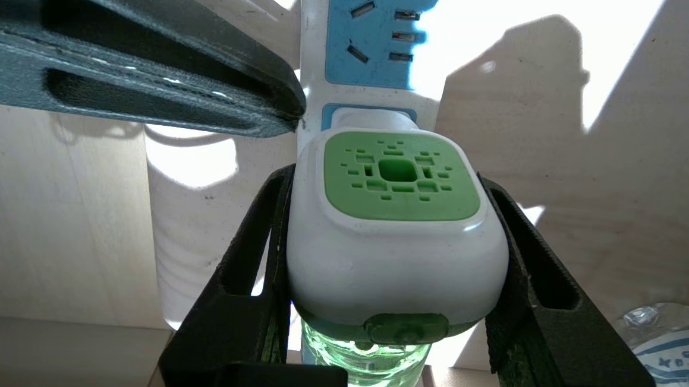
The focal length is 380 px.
The estimated depth of point column 390, row 268 from the camera is 7.7 centimetres.
The distance between the lens and point column 359, row 61 is 14.3 centimetres.
The z-distance from the camera to point column 75, row 251 is 120.1 centimetres.
A straight line from point column 361, row 176 to point column 291, row 108 would be 3.3 centimetres long.
From the lens, point column 291, row 108 is about 10.9 centimetres away.
